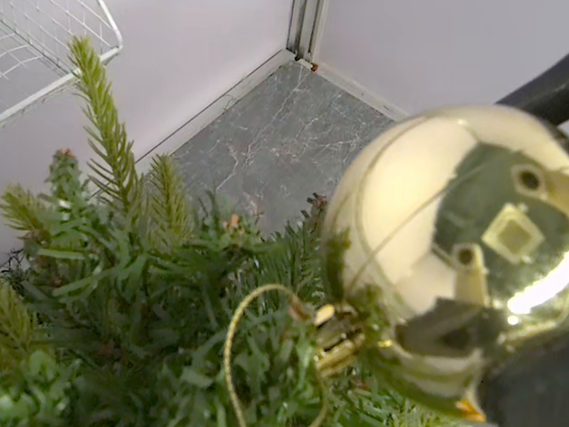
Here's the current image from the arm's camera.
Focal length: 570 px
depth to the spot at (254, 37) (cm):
74
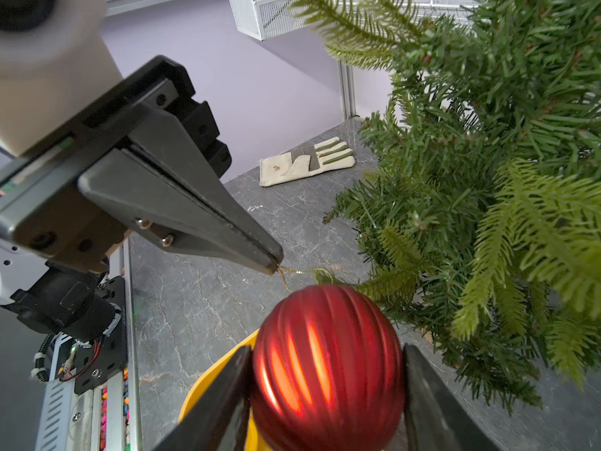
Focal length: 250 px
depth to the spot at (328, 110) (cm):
81
